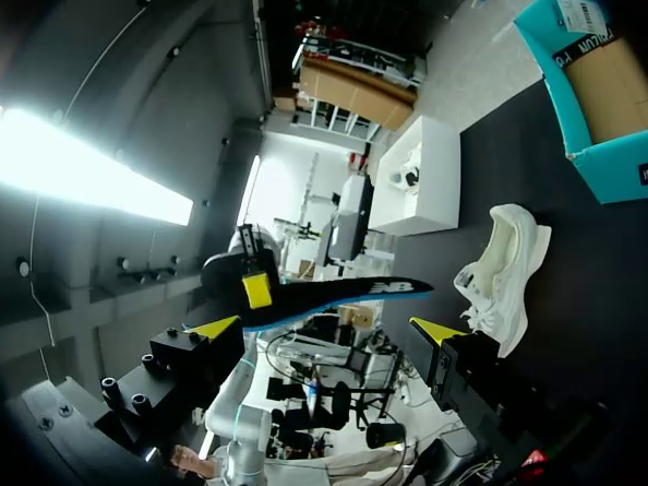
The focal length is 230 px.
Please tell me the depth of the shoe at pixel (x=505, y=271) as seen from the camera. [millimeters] About 261 mm.
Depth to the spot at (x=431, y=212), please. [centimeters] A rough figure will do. About 53 cm.
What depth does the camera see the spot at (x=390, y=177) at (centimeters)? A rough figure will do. About 84 cm.
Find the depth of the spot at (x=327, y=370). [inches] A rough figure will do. About 98 in.
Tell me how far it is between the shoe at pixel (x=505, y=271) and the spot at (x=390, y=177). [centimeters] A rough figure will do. About 65 cm.
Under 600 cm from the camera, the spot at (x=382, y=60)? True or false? True.
